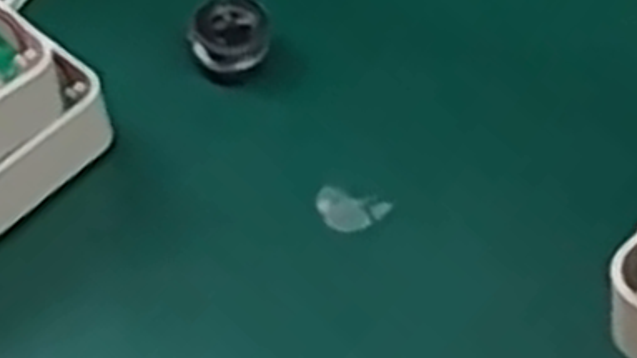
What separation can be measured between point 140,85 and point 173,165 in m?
0.053

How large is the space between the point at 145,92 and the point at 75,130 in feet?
0.166

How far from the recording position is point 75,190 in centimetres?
62.5

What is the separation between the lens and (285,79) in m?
0.640

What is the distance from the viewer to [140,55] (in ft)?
2.172

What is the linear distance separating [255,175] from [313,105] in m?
0.047

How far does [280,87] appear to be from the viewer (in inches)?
25.14

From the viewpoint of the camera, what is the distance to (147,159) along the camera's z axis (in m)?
0.624

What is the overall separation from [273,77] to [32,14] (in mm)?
155

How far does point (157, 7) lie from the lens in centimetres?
68.3

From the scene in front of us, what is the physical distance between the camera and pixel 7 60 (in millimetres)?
597

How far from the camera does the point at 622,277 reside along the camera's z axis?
0.422 m

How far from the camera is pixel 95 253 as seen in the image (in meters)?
0.608

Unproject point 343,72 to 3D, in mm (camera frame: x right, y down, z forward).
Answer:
(13, -53, 644)

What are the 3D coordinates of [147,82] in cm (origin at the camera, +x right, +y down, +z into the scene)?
(-8.6, -4.8, 65.0)

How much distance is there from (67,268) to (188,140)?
0.276ft

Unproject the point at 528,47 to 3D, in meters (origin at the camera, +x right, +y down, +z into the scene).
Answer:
(0.112, -0.070, 0.683)

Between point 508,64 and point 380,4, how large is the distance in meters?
0.075
